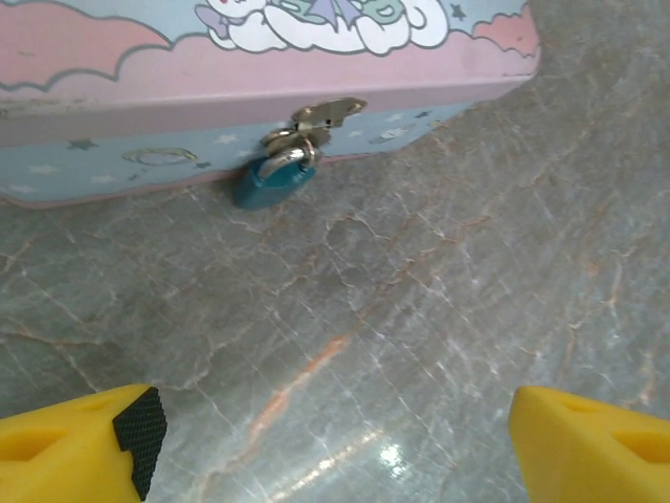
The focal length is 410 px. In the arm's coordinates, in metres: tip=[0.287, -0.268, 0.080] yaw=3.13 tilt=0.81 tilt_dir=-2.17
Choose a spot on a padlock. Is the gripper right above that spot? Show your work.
Padlock: at (273, 177)
Spot straight below the gripper: (245, 378)
Error right in the image ≈ -0.001 m
Error up in the image ≈ 0.068 m
Image right, in the arm's axes = (cos(yaw), sin(yaw)) = (cos(3.13), sin(3.13)) = (-1.000, 0.012)
Image up, in the arm's axes = (-sin(yaw), cos(yaw)) = (-0.012, -1.000)
Move = error right · image right + error up · image up = -0.001 · (-1.000, 0.012) + 0.068 · (-0.012, -1.000) = (0.000, -0.068) m
Goal = tip + move = (0.287, -0.268) + (0.000, -0.068) = (0.287, -0.336) m
Length of the move = √(0.000² + (-0.068)²) = 0.068 m
Lined up (within 0.02 m)? 0.068 ≥ 0.02, so no
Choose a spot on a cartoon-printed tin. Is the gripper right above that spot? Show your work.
Cartoon-printed tin: at (129, 96)
Spot straight below the gripper: (245, 378)
Error right in the image ≈ -0.047 m
Error up in the image ≈ 0.060 m
Image right, in the arm's axes = (cos(yaw), sin(yaw)) = (cos(3.13), sin(3.13)) = (-1.000, 0.012)
Image up, in the arm's axes = (-sin(yaw), cos(yaw)) = (-0.012, -1.000)
Move = error right · image right + error up · image up = -0.047 · (-1.000, 0.012) + 0.060 · (-0.012, -1.000) = (0.046, -0.061) m
Goal = tip + move = (0.287, -0.268) + (0.046, -0.061) = (0.333, -0.329) m
Length of the move = √(0.046² + (-0.061)²) = 0.076 m
Lined up (within 0.02 m)? 0.076 ≥ 0.02, so no
